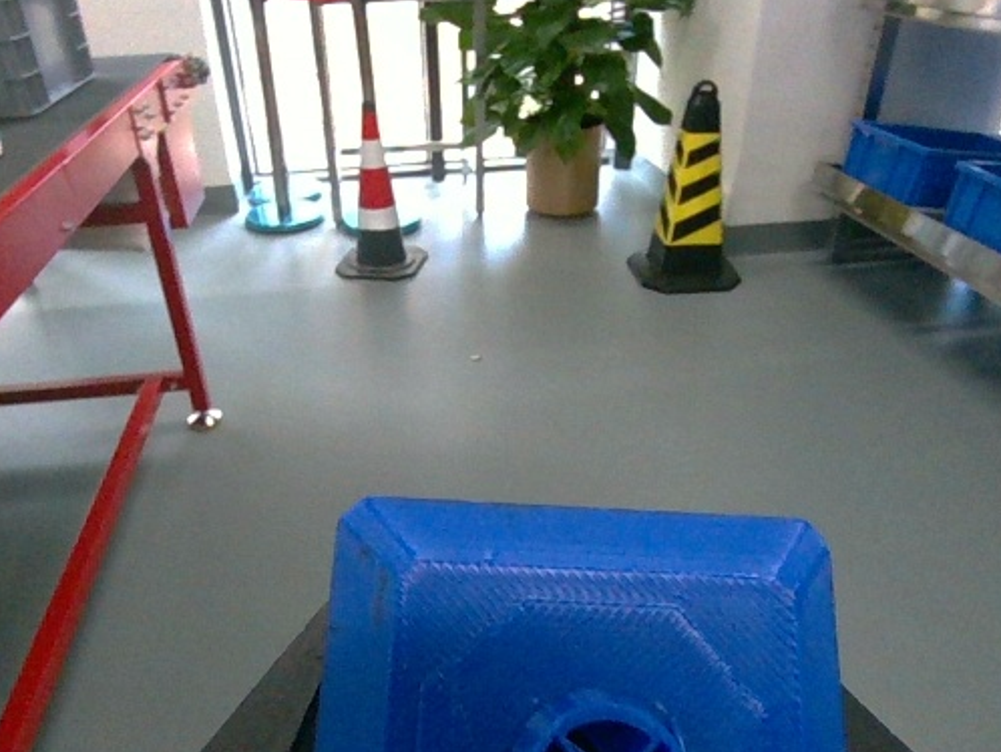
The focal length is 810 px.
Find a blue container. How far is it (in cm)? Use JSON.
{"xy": [577, 698], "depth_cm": 6.4}
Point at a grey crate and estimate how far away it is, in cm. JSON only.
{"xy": [7, 35], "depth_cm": 139.9}
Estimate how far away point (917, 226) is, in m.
2.24
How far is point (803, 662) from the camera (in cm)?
6.5
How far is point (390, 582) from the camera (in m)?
0.07
